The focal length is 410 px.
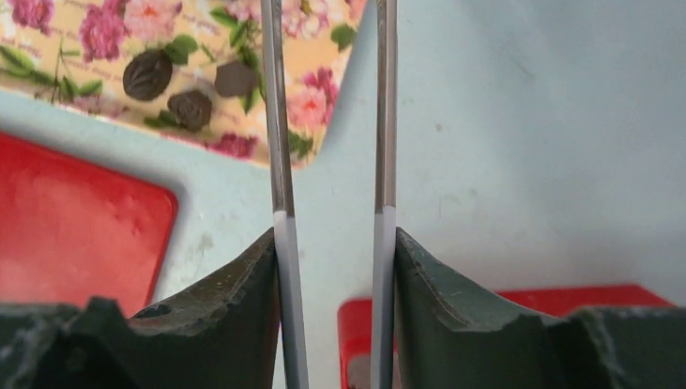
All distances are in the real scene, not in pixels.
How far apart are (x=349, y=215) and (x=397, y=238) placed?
0.171 metres

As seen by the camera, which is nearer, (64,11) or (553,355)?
(553,355)

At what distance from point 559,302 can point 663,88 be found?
6.70 inches

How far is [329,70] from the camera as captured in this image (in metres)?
0.268

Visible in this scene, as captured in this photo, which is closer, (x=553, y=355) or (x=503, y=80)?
(x=553, y=355)

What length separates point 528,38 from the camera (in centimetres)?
27.5

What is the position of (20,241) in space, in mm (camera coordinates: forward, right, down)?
(284, -232, 34)

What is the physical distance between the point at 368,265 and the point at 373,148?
0.287ft

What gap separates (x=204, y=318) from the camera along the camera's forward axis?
7.0cm

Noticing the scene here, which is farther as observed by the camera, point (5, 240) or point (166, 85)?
point (5, 240)

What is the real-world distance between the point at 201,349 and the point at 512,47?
28.4 cm

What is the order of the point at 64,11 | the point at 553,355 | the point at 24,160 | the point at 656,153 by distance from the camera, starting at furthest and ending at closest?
the point at 656,153 → the point at 24,160 → the point at 64,11 → the point at 553,355

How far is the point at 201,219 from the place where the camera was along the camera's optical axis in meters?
0.291

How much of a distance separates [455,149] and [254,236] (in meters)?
0.158

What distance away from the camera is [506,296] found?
0.312 m

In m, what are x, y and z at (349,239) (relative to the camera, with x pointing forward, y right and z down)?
(0.300, 0.005, 0.033)

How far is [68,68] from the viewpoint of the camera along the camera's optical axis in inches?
10.27

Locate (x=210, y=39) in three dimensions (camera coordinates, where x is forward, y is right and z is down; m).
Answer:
(0.261, -0.087, -0.101)

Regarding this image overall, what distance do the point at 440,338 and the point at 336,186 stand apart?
0.737 feet

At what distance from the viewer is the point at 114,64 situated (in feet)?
0.858

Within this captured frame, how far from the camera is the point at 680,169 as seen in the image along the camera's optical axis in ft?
0.991

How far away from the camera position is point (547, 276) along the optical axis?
0.316 metres

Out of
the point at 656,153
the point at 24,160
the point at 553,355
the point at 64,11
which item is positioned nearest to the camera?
the point at 553,355
